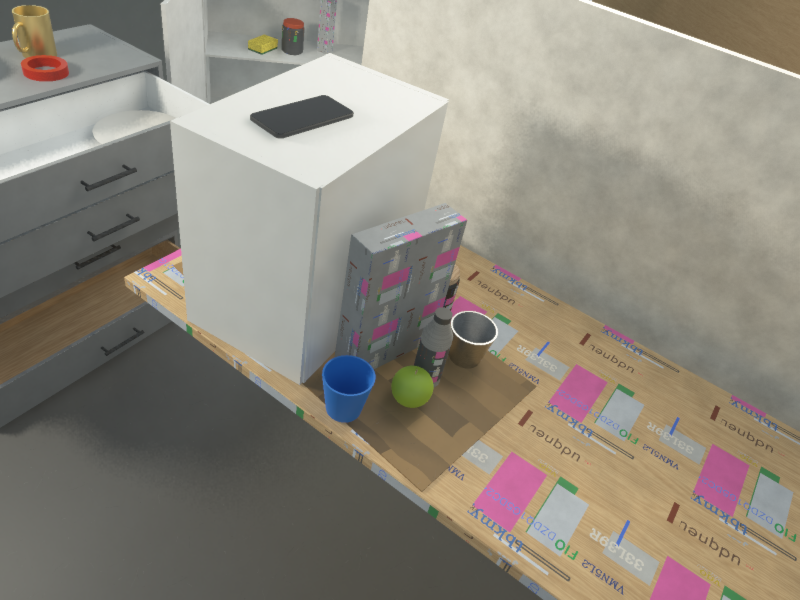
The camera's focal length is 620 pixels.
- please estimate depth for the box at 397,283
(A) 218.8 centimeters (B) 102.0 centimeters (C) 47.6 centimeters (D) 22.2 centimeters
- B
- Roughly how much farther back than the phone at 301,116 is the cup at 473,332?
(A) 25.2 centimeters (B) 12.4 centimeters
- A
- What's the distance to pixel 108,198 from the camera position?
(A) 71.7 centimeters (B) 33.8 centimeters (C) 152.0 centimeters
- C
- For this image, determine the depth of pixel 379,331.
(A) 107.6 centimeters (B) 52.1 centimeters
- A
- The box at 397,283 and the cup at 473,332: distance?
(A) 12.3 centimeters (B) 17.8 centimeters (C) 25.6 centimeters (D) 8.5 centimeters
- C
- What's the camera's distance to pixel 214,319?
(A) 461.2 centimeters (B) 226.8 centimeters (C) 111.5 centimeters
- C
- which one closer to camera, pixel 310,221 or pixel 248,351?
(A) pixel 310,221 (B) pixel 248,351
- A
